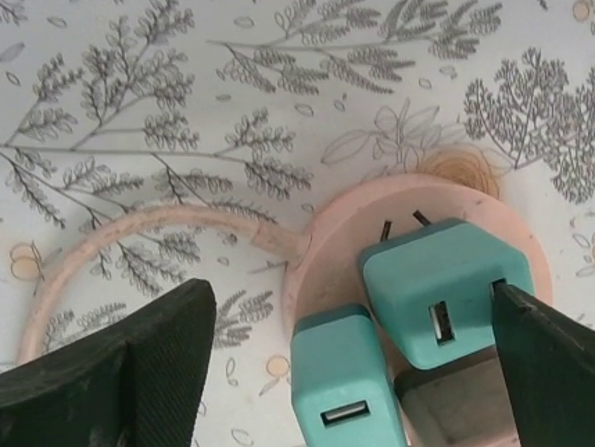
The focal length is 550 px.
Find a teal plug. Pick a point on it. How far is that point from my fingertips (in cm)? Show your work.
Where the fingertips would meet: at (351, 293), depth ≈ 14.9 cm
Teal plug: at (341, 389), depth ≈ 14.2 cm
Forward = object depth - fingertip depth = 14.2 - 14.9 = -0.7 cm
Right of the fingertips ≈ -0.3 cm
Down from the fingertips ≈ 2.4 cm
Straight-line distance = sqrt(forward^2 + right^2 + down^2) = sqrt((-0.7)^2 + (-0.3)^2 + 2.4^2) = 2.5 cm
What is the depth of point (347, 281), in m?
0.19
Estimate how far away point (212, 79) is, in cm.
19.4
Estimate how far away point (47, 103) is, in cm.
18.4
